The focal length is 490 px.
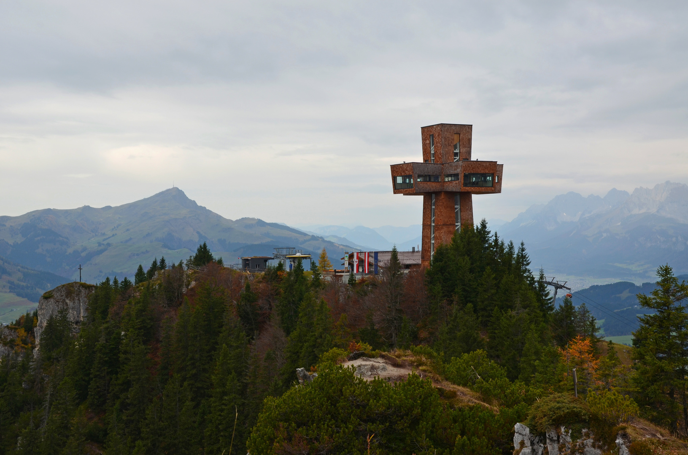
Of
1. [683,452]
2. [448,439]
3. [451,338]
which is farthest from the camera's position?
[451,338]

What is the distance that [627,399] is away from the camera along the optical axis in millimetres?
24016

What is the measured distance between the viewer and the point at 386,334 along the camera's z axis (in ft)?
224

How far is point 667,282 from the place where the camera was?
119ft

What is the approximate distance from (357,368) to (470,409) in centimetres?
864

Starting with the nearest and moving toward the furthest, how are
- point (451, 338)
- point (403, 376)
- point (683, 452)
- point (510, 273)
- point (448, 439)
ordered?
point (683, 452) < point (448, 439) < point (403, 376) < point (451, 338) < point (510, 273)

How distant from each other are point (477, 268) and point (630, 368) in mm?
26710

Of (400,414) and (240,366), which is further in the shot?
(240,366)

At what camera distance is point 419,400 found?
1026 inches

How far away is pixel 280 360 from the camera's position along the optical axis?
230ft

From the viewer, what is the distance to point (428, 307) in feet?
238

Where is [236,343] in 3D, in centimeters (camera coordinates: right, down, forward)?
(-1690, 1827, 7662)

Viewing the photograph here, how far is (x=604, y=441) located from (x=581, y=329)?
193ft

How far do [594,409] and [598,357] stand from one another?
4824cm

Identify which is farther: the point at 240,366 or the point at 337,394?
the point at 240,366

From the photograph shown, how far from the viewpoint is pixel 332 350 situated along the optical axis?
3762 cm

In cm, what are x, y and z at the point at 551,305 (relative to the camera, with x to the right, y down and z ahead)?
(3406, 1280, 7988)

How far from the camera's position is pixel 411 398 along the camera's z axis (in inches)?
1023

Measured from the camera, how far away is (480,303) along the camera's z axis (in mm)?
67812

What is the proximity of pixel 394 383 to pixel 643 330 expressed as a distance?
72.1 feet

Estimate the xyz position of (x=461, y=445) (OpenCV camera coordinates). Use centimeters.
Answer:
(577, 1071, 2383)

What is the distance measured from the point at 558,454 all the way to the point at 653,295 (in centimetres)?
2217

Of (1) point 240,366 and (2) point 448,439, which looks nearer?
(2) point 448,439
